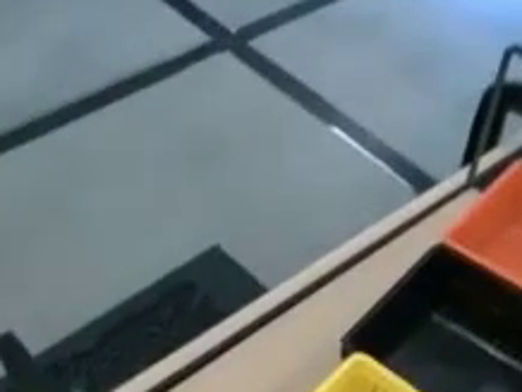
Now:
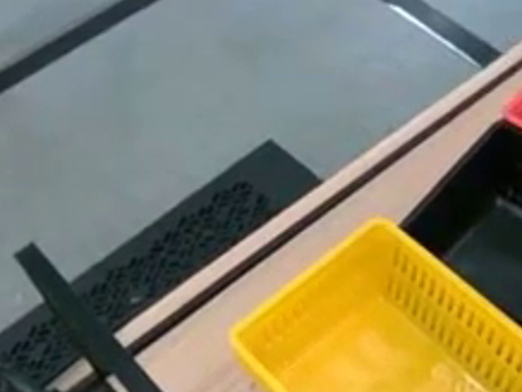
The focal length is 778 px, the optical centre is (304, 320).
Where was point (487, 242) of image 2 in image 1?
[425, 350]
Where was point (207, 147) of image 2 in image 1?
[148, 247]
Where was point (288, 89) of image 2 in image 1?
[230, 198]
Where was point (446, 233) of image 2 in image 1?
[388, 341]
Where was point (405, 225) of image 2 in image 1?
[353, 333]
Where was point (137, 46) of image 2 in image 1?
[85, 147]
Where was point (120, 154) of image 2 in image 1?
[61, 249]
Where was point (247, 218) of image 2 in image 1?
[193, 318]
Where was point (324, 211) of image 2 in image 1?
[274, 316]
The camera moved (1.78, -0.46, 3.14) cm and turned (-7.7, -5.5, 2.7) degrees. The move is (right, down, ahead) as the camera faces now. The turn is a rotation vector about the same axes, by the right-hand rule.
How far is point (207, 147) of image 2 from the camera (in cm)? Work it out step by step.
In image 1: (148, 247)
Lens distortion: small
Corrected for the turn = (148, 247) rotated by (7.7, 5.5, -2.7) degrees = (216, 147)
Parallax in x = 216 - 207 = 9 px, too small to triangulate
Estimated depth ≈ 176.7 cm
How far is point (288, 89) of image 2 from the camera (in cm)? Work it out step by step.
In image 1: (230, 198)
Lens distortion: small
Corrected for the turn = (230, 198) rotated by (7.7, 5.5, -2.7) degrees = (296, 91)
Parallax in x = 296 - 288 = 8 px, too small to triangulate
Estimated depth ≈ 184.1 cm
